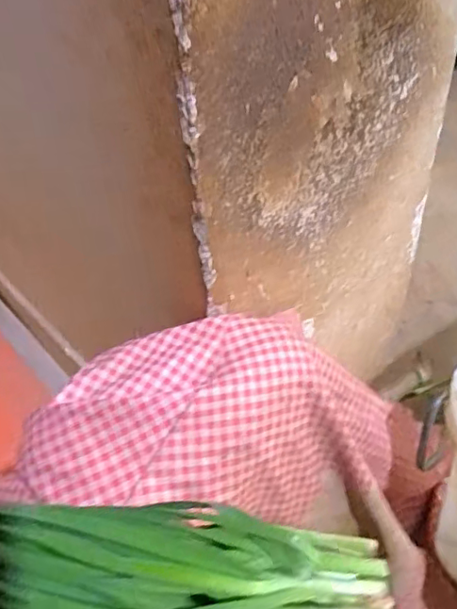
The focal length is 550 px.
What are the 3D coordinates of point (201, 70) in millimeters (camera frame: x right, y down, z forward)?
(-15, -138, 307)

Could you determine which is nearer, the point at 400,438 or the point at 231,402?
the point at 231,402

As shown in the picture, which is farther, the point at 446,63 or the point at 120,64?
the point at 446,63

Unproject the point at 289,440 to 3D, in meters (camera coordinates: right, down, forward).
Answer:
(0.049, 0.100, 0.440)

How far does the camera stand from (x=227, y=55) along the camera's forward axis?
0.315 meters

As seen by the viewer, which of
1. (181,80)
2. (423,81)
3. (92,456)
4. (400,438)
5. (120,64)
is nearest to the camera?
(181,80)

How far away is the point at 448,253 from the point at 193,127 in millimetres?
969

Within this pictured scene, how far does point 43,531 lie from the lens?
1.023 ft

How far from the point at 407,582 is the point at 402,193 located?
1.276 feet

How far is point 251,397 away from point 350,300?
269 mm

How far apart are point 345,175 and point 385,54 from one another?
0.112 m

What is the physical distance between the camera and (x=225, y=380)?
16.12 inches

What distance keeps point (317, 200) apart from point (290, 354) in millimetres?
139

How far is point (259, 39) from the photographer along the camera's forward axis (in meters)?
0.327

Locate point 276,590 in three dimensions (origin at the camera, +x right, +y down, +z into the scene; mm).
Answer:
(24, 128, 275)

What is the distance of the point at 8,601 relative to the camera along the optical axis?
298mm

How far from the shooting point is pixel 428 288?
109.2 centimetres

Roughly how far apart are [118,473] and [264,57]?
0.295m

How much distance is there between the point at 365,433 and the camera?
53.0 centimetres

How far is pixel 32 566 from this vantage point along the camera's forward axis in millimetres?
303

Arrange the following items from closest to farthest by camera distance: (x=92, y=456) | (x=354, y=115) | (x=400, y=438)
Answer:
(x=92, y=456) < (x=354, y=115) < (x=400, y=438)

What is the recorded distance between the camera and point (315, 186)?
0.458 meters

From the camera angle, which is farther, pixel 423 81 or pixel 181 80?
pixel 423 81
